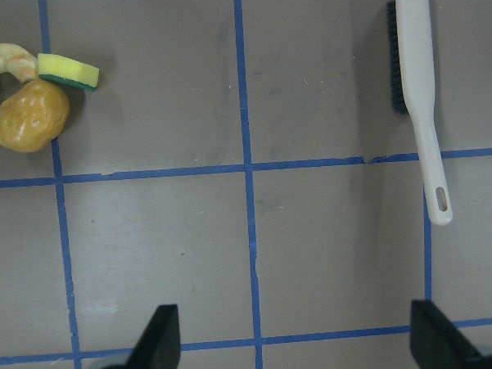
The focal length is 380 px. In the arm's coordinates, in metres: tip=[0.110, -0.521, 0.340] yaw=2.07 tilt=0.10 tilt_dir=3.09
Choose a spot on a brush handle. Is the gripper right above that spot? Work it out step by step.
Brush handle: at (435, 185)
Going straight down, the gripper lands at: (262, 212)
Error right in the picture ~ 0.191 m
Error up in the picture ~ 0.036 m
Picture right, in the arm's axes = (cos(yaw), sin(yaw)) = (cos(2.07), sin(2.07)) = (-0.479, 0.878)
Picture up, in the arm's axes = (-sin(yaw), cos(yaw)) = (-0.878, -0.479)
Move = error right * picture right + error up * picture up = 0.191 * (-0.479, 0.878) + 0.036 * (-0.878, -0.479) = (-0.123, 0.150) m
Goal = tip + move = (0.110, -0.521) + (-0.123, 0.150) = (-0.013, -0.371) m
Distance to move = sqrt((-0.123)**2 + 0.150**2) = 0.194 m
Lined up (within 0.02 m)? 0.194 >= 0.02, so no
